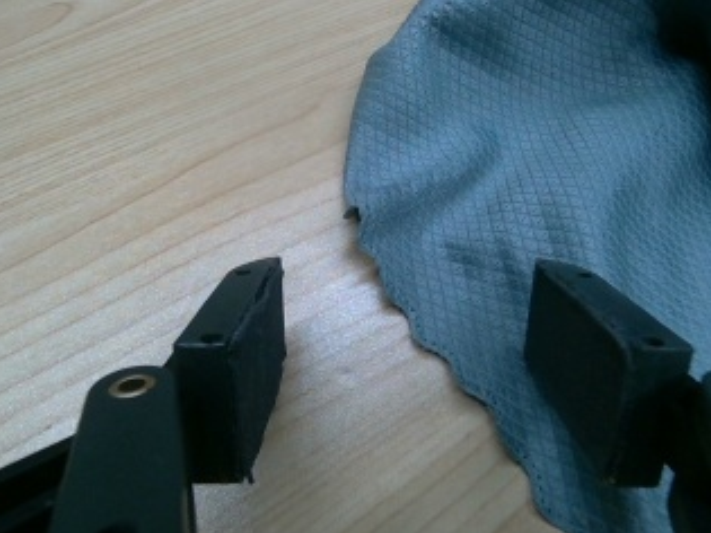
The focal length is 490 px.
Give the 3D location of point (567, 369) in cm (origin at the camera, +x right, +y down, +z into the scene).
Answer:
(3.5, 1.7, 8.0)

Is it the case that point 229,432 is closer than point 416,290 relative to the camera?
Yes

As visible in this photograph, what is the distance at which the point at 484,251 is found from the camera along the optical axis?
0.102 meters

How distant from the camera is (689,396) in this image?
2.58 inches

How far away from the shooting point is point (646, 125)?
0.411ft

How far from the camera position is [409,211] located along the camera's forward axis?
109 millimetres

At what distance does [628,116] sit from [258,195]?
10.1 cm

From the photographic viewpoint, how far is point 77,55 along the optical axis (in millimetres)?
162

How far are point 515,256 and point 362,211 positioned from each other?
0.033m

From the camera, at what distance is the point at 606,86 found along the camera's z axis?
5.50 inches

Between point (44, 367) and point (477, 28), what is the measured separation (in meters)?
0.131

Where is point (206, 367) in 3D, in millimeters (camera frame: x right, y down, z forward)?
(-20, 14, 67)

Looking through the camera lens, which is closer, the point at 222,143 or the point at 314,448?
the point at 314,448

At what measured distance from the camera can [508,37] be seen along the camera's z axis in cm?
12.9

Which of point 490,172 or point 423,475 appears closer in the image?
point 423,475

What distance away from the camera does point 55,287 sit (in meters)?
0.117

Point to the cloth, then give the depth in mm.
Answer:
(578,143), 121 mm

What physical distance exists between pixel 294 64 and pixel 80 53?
2.84 inches
